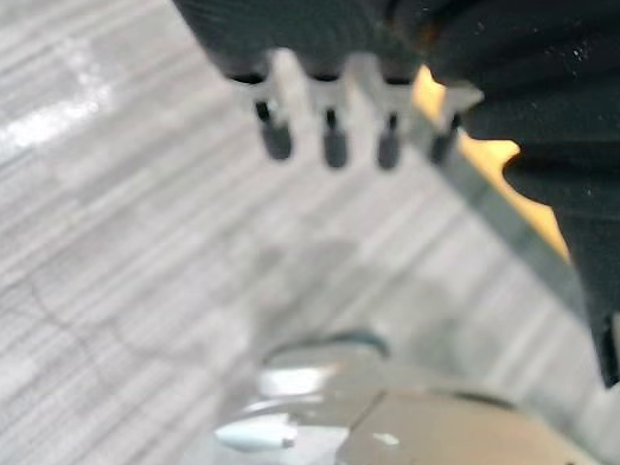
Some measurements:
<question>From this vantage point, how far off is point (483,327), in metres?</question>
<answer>Estimated at 0.565 m.</answer>
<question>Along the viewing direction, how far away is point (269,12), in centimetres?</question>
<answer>It's roughly 7.9 cm from the lens.</answer>
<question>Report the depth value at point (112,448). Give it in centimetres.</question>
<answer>About 49.2 cm from the camera.</answer>
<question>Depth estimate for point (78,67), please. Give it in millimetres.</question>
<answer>I'd estimate 666 mm.</answer>
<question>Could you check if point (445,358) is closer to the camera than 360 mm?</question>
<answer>no</answer>
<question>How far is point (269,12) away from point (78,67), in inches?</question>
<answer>Looks like 29.2 in.</answer>
